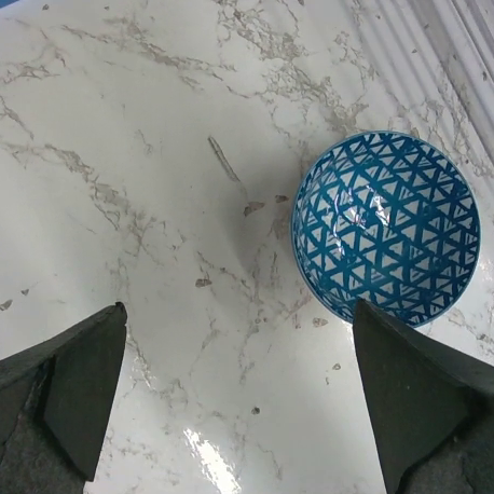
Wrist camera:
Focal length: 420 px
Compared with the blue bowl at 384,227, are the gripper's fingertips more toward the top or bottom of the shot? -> Bottom
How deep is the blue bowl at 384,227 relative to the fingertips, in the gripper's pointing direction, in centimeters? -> 12.3 centimeters
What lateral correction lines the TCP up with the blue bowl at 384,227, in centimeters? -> Right by 10.0 centimeters
